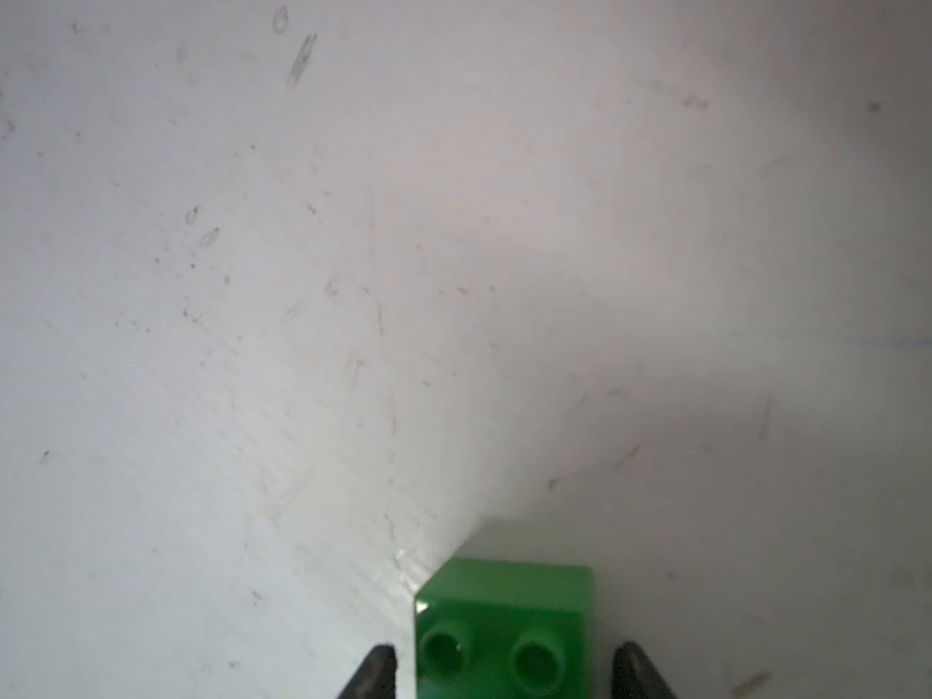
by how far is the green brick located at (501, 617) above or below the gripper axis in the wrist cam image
0.8 inches up.

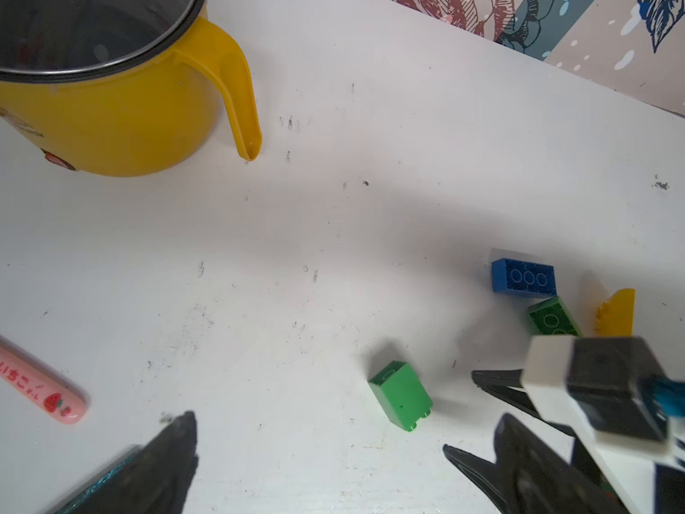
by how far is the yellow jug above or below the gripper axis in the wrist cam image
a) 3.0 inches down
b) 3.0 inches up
b

